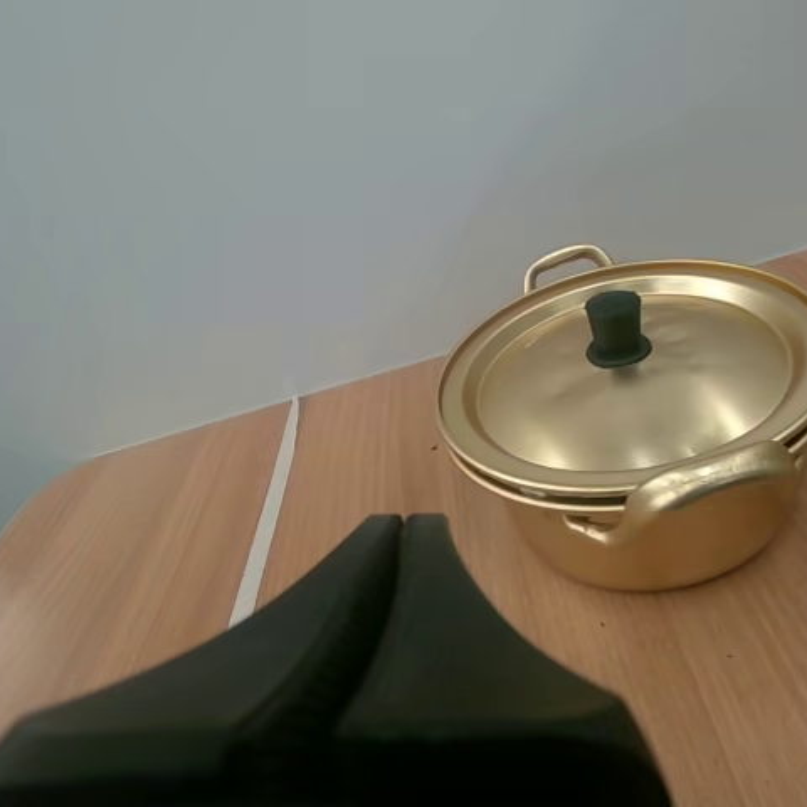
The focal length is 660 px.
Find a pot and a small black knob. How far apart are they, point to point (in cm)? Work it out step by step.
Pot: at (641, 404), depth ≈ 25.7 cm
Small black knob: at (614, 311), depth ≈ 27.0 cm
Offset across the image ≈ 3.9 cm
Depth offset = 27.0 - 25.7 = 1.3 cm
Distance = √(offset across the image² + depth offset²) = √(3.9² + 1.3²) = 4.1 cm
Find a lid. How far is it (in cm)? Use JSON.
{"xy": [622, 370], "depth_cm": 27.4}
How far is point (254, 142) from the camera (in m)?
0.414
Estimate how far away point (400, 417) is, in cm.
45.4
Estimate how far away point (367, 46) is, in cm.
39.2
